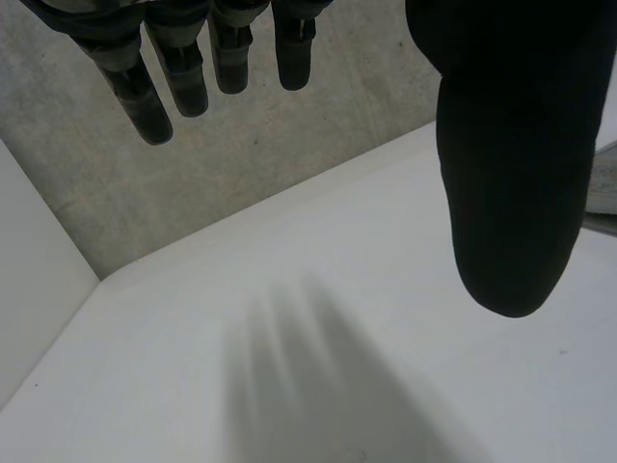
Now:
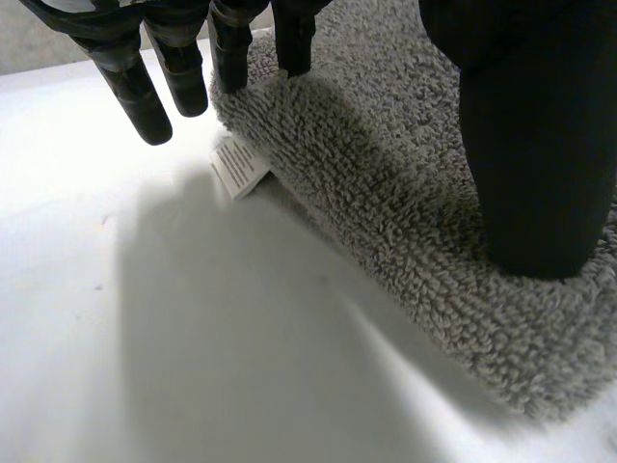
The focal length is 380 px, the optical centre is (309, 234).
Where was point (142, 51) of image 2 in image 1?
[318, 175]
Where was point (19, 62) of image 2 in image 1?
[232, 206]
